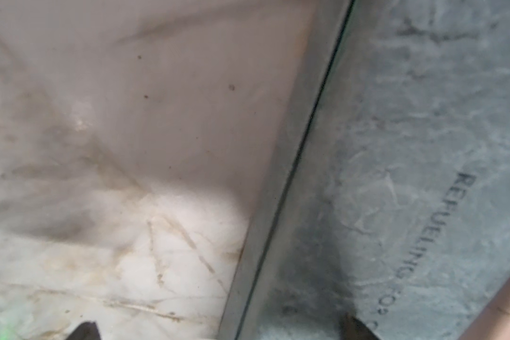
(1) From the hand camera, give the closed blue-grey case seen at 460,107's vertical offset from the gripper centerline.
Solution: up by 2.6 inches
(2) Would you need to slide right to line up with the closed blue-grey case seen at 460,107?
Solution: yep
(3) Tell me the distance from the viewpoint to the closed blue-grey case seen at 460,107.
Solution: 2.5 inches
